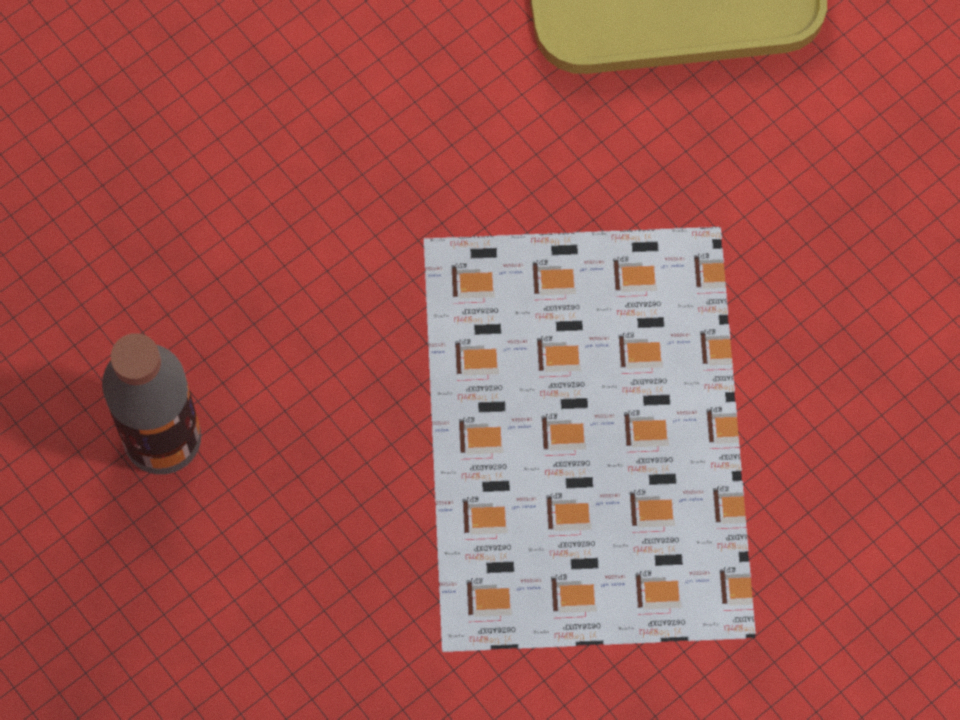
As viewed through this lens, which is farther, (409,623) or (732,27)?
(732,27)

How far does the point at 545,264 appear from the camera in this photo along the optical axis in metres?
1.809

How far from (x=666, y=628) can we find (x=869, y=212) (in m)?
0.338

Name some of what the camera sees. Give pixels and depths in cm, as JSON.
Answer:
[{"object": "bottle", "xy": [151, 405], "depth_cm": 163.4}]

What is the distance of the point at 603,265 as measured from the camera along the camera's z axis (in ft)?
5.938

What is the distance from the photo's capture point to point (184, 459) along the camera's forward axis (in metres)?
1.743

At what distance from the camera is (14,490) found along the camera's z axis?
68.88 inches

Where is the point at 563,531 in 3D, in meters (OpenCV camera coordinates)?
(0.057, 0.116, 1.745)

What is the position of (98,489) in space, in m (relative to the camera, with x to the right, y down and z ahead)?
(-0.260, 0.088, 1.751)

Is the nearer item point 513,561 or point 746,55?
point 513,561

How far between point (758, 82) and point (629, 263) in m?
0.171

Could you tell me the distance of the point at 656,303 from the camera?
5.909ft

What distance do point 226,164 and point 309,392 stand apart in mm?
182

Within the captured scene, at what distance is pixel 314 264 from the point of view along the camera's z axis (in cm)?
180.7

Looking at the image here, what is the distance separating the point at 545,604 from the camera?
5.671ft

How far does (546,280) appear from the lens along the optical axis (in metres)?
1.805

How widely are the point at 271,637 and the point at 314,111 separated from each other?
38.6cm
